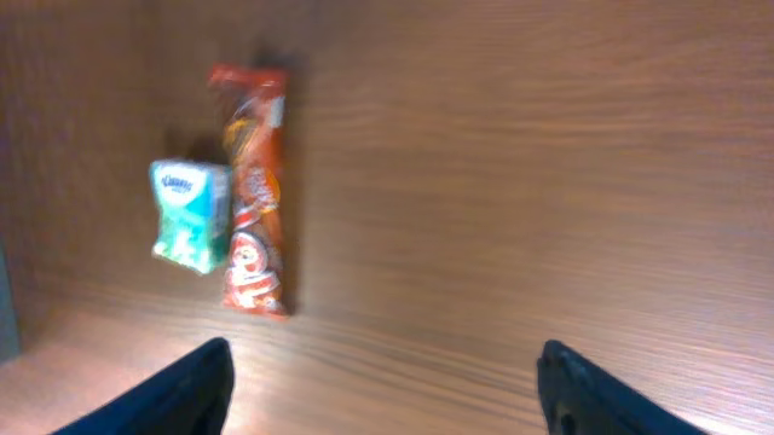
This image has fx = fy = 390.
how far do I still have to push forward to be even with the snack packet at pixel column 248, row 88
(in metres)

0.184 m

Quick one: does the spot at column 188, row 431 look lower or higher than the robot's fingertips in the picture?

Lower

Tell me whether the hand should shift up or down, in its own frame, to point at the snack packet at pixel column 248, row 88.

Up

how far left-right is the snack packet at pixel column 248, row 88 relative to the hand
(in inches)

Left by 3.4 in

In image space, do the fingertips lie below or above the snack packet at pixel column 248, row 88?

Below

